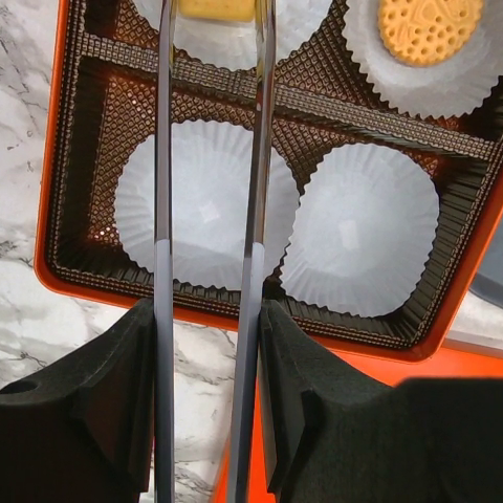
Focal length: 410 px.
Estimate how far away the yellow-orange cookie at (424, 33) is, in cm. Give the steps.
True size ≈ 4.3 cm
Edges: (380, 33), (472, 33)
Size in pixels = 472 − 380 = 92 px
Depth = focal length × true size / size in pixels = 410 × 4.3 / 92 = 19.2 cm
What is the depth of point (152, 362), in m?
0.118
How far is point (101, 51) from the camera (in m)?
0.166
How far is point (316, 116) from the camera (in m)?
0.182
